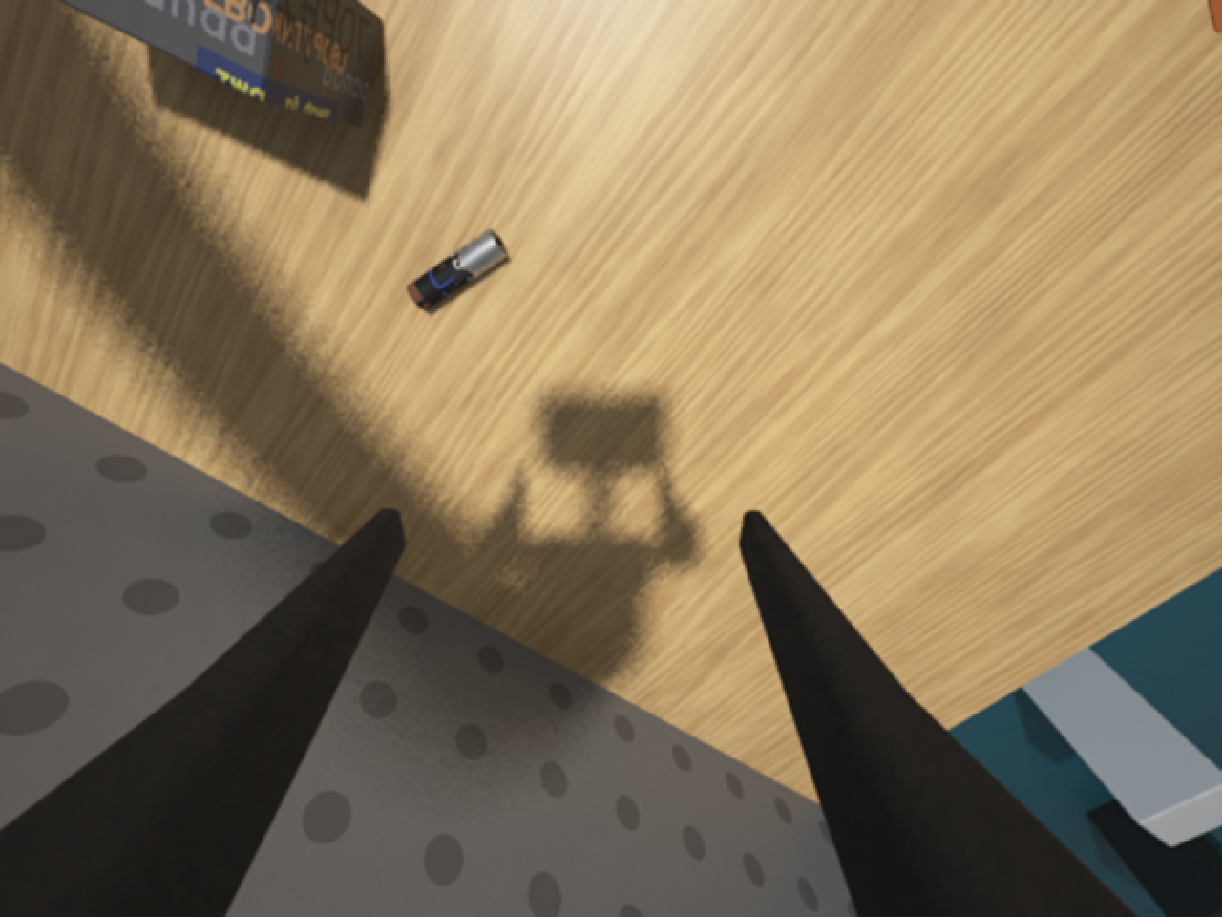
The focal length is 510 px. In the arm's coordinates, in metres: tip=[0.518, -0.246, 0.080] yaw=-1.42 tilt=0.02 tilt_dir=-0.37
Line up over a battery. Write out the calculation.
Battery: pixel (457, 270)
Spot straight below the gripper: (589, 331)
Error right in the picture ~ -0.061 m
Error up in the picture ~ 0.032 m
Picture right, in the arm's axes = (cos(yaw), sin(yaw)) = (cos(-1.42), sin(-1.42)) = (0.150, -0.989)
Picture up, in the arm's axes = (-sin(yaw), cos(yaw)) = (0.989, 0.150)
Move = error right * picture right + error up * picture up = -0.061 * (0.150, -0.989) + 0.032 * (0.989, 0.150) = (0.022, 0.065) m
New position = tip + move = (0.518, -0.246) + (0.022, 0.065) = (0.540, -0.181) m
Distance to move = sqrt(0.022**2 + 0.065**2) = 0.069 m
Lined up already (within 0.02 m)? 0.069 >= 0.02, so no
